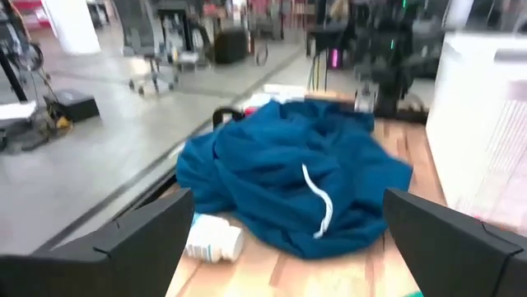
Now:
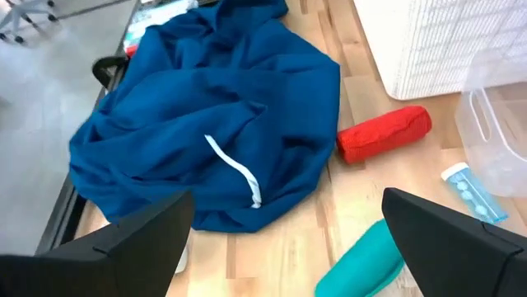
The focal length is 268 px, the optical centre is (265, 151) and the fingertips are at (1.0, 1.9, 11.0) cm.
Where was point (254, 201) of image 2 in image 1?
[320, 228]
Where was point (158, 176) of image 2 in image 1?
[253, 179]
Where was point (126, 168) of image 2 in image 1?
[232, 162]
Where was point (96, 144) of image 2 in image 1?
[222, 138]
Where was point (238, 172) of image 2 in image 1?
[319, 198]
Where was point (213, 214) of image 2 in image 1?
[277, 229]
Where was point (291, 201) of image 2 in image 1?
[346, 246]
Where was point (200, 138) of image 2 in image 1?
[299, 163]
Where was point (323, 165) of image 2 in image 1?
[380, 232]
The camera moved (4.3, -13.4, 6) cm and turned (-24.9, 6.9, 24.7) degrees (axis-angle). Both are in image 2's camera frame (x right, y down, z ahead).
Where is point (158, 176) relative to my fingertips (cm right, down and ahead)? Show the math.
Match in image 1: (253, 179)
Lens distortion: small
With the camera's turn undone = (253, 179) rotated by (24.9, -6.9, -24.7) degrees = (207, 72)
Disparity in y = 72 - 176 = -104 px
Pixels from centre = 72 - 151 = -79 px
Depth = (focal length * move down - pixels from centre * move ahead) / disparity = (268 * (-13.4) - (-79) * 6) / (-104) = (-3591.2 - (-474)) / (-104) = -3117.2 / (-104) = 30.0 cm
Right of the camera ≈ -12.1 cm
Down from the camera ≈ 2.9 cm
From the fingertips = (right, down, depth) - fingertips = (-12.1, 2.9, 30.0) - (1.0, 1.9, 11.0) = (-13.1, 1.0, 19.0) cm
If I closed now, would that point be between the fingertips? no
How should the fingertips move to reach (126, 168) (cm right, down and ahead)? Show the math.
Match in image 1: (232, 162)
Lens distortion: small
With the camera's turn undone = (232, 162) rotated by (24.9, -6.9, -24.7) degrees = (178, 65)
Disparity in y = 65 - 168 = -103 px
Pixels from centre = 65 - 151 = -86 px
Depth = (focal length * move down - pixels from centre * move ahead) / disparity = (268 * (-13.4) - (-86) * 6) / (-103) = (-3591.2 - (-516)) / (-103) = -3075.2 / (-103) = 29.9 cm
Right of the camera ≈ -15.8 cm
Down from the camera ≈ 2.0 cm
From the fingertips = (right, down, depth) - fingertips = (-15.8, 2.0, 29.9) - (1.0, 1.9, 11.0) = (-16.8, 0.1, 18.9) cm
If I closed now, would that point be between the fingertips? no
